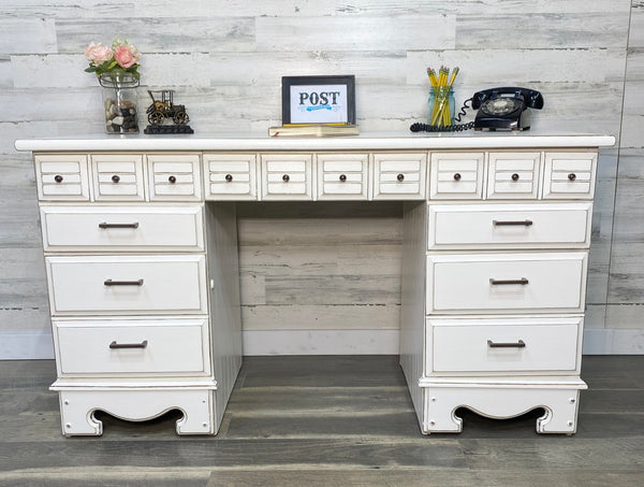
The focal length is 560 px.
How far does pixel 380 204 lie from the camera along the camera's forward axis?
7.93 ft

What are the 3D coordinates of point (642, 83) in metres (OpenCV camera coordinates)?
(1.33, -0.66, 2.31)

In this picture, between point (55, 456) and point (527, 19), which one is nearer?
point (55, 456)

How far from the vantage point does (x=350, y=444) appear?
6.11 feet

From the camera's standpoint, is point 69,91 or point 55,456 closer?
point 55,456

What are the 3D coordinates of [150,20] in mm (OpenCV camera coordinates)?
(-691, -897, 2256)

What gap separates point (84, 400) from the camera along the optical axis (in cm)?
188

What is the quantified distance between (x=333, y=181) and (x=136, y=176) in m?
0.62

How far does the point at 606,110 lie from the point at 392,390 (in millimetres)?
1461

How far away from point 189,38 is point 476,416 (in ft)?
6.06

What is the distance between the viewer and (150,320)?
1.83m

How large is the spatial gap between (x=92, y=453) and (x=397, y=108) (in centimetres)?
172

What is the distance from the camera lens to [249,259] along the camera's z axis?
97.5 inches

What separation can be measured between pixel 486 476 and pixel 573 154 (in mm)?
1022

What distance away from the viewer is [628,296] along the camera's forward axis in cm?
250

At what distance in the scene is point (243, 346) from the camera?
100 inches

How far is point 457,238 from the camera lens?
1.78m

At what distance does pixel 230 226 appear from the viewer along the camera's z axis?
2242mm

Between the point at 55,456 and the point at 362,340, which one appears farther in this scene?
the point at 362,340

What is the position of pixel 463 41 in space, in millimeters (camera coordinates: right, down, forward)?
(573, -820, 2270)

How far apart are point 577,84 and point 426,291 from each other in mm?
1191
